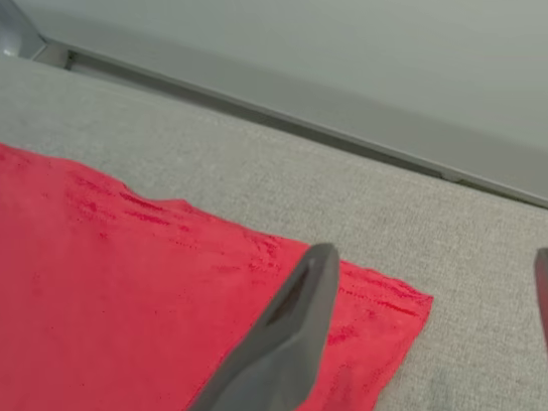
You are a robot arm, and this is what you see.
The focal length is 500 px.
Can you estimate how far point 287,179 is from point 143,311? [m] Around 0.116 meters, point to point.
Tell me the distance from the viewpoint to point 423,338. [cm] Around 26.9 centimeters.
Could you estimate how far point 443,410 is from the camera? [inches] It's roughly 9.7 inches from the lens.
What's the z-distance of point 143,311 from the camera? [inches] 11.7 inches, roughly.
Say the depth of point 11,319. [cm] It's roughly 31.0 centimeters from the lens.
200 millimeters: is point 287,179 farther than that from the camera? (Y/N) Y.
